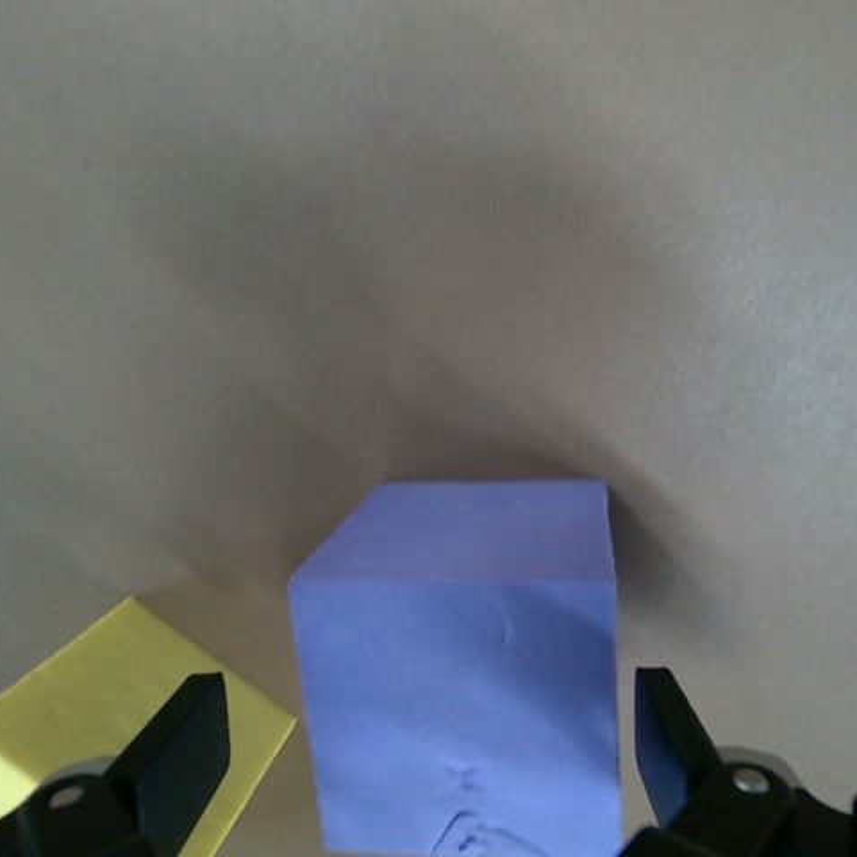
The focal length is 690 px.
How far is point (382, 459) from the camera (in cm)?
17.9
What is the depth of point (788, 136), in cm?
14.7
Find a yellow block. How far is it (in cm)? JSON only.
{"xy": [90, 697], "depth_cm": 17.0}
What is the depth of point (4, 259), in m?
0.18
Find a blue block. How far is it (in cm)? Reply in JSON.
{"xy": [456, 607], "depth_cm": 12.4}
